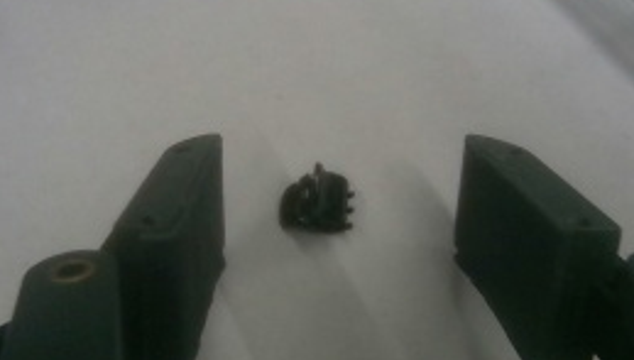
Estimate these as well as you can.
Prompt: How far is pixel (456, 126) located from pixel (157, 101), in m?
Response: 0.07 m.

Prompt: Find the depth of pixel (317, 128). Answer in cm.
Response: 13 cm.

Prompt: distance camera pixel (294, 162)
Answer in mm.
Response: 124 mm.

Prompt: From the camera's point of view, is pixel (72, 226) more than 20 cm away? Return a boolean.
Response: False

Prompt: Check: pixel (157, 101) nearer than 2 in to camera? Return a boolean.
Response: False

